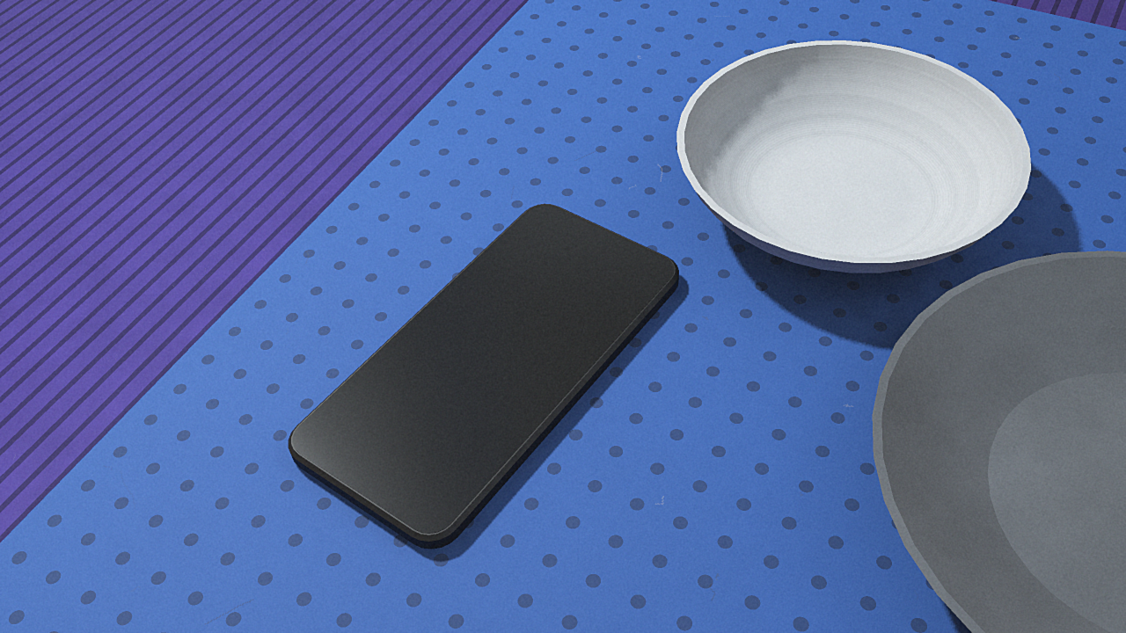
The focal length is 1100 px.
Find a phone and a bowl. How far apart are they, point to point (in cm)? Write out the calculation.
Phone: pixel (482, 374), depth ≈ 39.9 cm
Bowl: pixel (852, 155), depth ≈ 47.5 cm
Offset across the image ≈ 18.0 cm
Depth offset = 47.5 - 39.9 = 7.6 cm
Total distance = sqrt(offset across the image^2 + depth offset^2) = sqrt(18.0^2 + 7.6^2) = 19.5 cm
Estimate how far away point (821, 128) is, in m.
0.485
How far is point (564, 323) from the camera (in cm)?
41.3
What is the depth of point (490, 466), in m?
0.372
